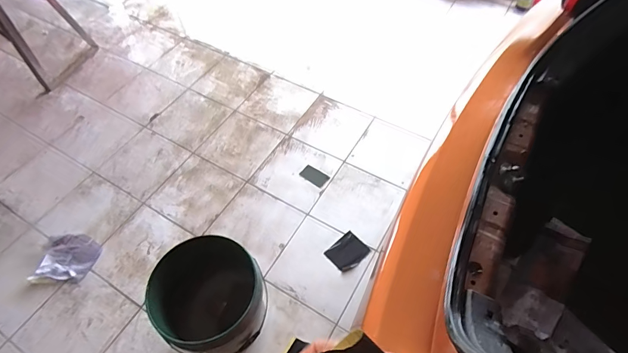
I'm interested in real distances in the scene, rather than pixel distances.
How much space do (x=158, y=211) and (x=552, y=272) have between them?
4.371 ft

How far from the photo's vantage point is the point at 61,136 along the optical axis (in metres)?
1.70

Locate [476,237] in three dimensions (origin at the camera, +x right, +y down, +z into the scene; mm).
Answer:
(280, 105, 630)

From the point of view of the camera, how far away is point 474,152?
2.463 ft

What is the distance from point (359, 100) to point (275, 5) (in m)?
0.95

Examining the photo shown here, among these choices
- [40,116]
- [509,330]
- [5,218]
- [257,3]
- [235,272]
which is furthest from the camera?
[257,3]

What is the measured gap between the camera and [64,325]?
1234mm

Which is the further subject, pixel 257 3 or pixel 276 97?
pixel 257 3

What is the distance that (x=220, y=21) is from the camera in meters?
2.21

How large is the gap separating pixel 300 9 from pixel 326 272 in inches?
65.91

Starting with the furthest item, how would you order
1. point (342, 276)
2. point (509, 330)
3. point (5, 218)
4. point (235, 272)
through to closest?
point (5, 218) > point (342, 276) > point (235, 272) > point (509, 330)

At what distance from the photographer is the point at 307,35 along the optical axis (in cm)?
215.1

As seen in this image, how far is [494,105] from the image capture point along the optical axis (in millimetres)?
830

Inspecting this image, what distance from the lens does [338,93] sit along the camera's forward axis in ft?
6.03

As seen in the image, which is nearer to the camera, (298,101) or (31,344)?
(31,344)

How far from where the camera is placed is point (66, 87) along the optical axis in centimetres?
190.6

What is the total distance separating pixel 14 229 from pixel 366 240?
1.37m

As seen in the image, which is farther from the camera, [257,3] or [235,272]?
[257,3]

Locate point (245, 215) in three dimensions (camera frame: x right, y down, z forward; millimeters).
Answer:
(-272, 154, 1452)

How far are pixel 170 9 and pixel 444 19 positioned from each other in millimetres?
1645

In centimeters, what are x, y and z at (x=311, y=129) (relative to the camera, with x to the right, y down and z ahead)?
(-1.2, -21.9, 169.3)

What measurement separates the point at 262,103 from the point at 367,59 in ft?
2.21

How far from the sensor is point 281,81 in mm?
1879
